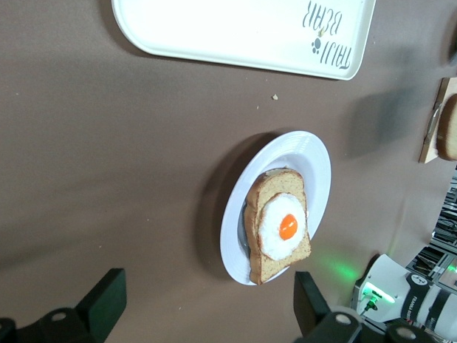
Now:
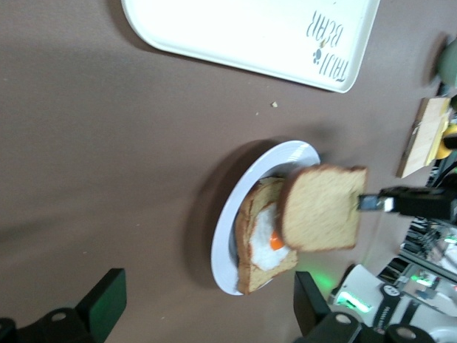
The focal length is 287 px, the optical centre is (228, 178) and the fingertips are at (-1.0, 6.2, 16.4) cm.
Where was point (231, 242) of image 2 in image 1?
[241, 233]
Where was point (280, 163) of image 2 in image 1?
[283, 154]
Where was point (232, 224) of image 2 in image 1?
[239, 216]
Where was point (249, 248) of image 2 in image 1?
[258, 239]
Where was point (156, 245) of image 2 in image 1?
[167, 240]
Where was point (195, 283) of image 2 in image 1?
[208, 275]
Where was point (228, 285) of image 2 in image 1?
[241, 276]
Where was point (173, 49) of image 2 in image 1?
[166, 53]
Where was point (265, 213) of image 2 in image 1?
[273, 204]
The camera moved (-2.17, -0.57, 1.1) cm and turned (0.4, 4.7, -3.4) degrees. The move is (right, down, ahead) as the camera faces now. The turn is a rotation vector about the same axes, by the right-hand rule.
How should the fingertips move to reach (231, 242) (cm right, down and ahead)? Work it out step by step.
Same point in image 1: (241, 233)
Lens distortion: small
Without the rotation = (241, 233) rotated by (-0.4, -4.7, 3.4) degrees = (214, 235)
Disparity in x = 214 - 231 = -17 px
Pixels from centre = 214 - 228 = -14 px
Depth = (focal length * move right - pixels from centre * move ahead) / disparity = (287 * (-2.17) - (-14) * 1.1) / (-17) = (-622.79 - (-15.4)) / (-17) = -607.39 / (-17) = 35.7 cm
Right of the camera: about 0.5 cm
Down from the camera: about 7.9 cm
From the fingertips = (right, down, depth) - fingertips = (0.5, 7.9, 35.7) - (-1.0, 6.2, 16.4) = (1.5, 1.7, 19.3) cm
Between the fingers? no
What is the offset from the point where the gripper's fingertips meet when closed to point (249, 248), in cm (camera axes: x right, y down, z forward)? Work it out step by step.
Same point in image 1: (258, 239)
Lens distortion: small
Without the rotation = (258, 239) rotated by (-0.4, -4.7, 3.4) degrees = (231, 242)
Disparity in x = 231 - 249 = -18 px
Pixels from centre = 231 - 228 = 3 px
Depth = (focal length * move right - pixels from centre * move ahead) / disparity = (287 * (-2.17) - 3 * 1.1) / (-18) = (-622.79 - 3.3) / (-18) = -626.09 / (-18) = 34.8 cm
Right of the camera = (x - centre x) * depth / focal length = (249 - 228) * 34.8 / 287 = 2.5 cm
Down from the camera = (y - centre y) * depth / focal length = (248 - 178) * 34.8 / 287 = 8.5 cm
From the fingertips = (right, down, depth) - fingertips = (2.5, 8.5, 34.8) - (-1.0, 6.2, 16.4) = (3.5, 2.3, 18.4) cm
Between the fingers? no
